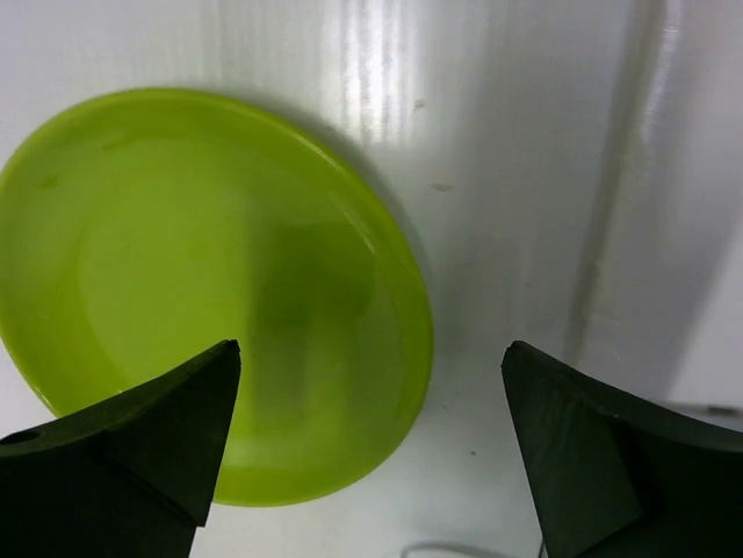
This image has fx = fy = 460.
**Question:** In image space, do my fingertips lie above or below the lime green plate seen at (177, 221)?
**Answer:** below

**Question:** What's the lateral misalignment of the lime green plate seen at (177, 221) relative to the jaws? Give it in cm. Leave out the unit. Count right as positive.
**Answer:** -6.3

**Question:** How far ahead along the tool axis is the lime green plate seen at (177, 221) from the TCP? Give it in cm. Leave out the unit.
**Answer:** 3.2

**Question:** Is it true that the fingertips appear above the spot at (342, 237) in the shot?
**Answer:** no

